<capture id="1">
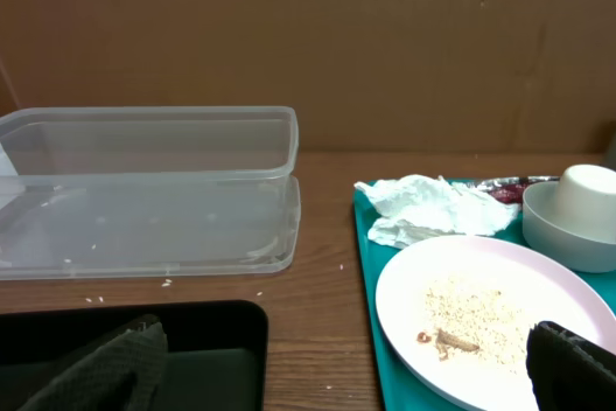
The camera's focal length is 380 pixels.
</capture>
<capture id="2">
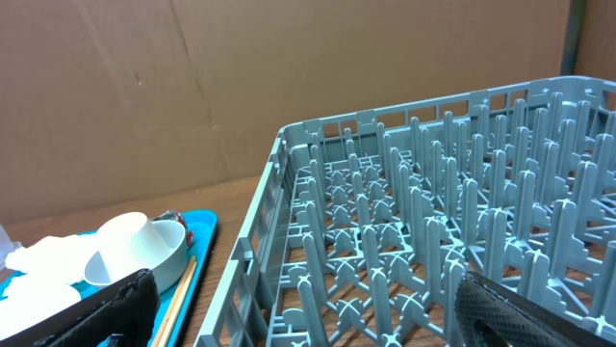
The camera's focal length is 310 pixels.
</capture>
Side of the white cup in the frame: left.
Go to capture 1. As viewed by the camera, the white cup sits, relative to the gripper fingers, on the right.
